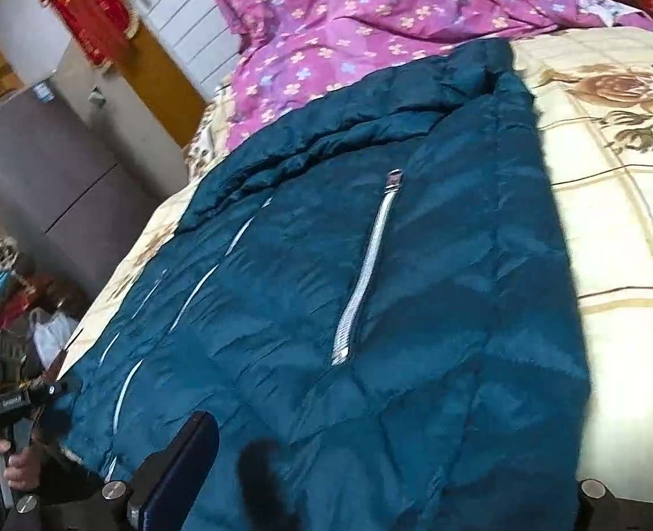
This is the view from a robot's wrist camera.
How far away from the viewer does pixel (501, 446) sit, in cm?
8.1cm
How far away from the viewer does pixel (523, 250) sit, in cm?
13.3cm
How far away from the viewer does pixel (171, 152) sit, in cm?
176.0cm
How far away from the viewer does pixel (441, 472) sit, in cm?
8.5cm
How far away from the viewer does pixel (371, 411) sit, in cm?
11.5cm
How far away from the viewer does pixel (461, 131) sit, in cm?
24.6cm
